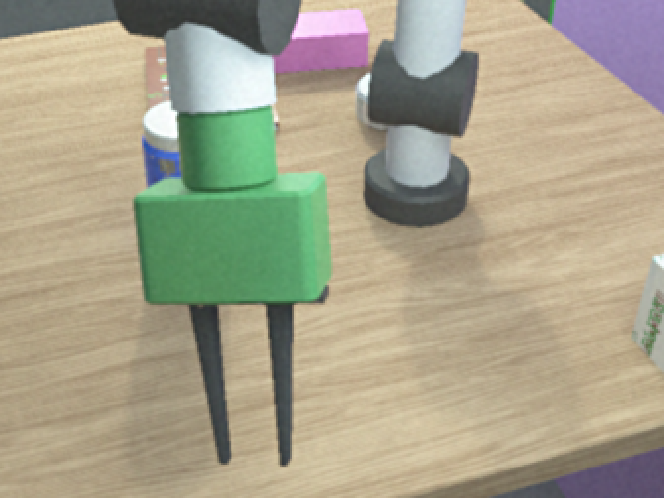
How far is it from the surface at (231,294) over to the surface at (467,105) in centimetres? Roughly is fine. Reply in plain English.
Answer:
Looks like 42 centimeters.
Using depth, how far is the surface at (306,28) from the surface at (385,101) in centimetres? Roughly is fine. Reply in plain English.
Answer:
~33 centimeters
is the surface at (410,128) closer than 200 centimeters to the camera
Answer:
Yes.
